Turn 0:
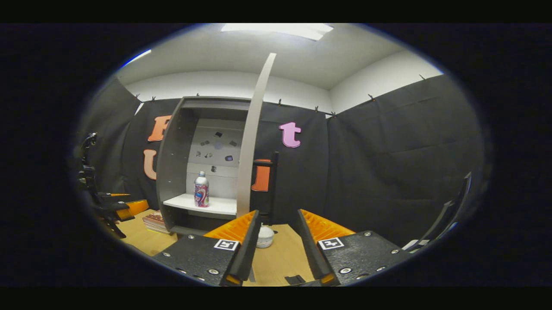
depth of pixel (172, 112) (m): 0.754
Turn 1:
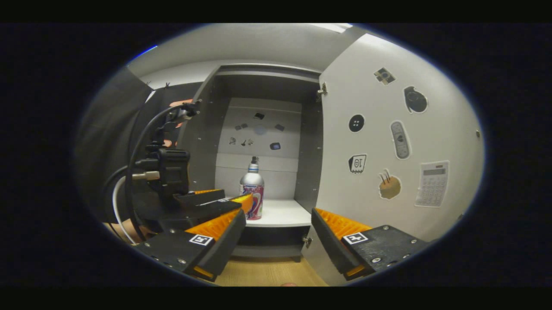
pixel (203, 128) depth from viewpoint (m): 0.392
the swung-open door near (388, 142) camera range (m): 0.130
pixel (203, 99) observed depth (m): 0.336
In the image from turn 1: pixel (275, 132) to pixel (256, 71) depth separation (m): 0.227
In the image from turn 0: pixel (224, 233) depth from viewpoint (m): 0.085
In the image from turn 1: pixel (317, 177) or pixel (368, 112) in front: pixel (368, 112)
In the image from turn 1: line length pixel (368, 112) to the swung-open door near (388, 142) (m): 0.069
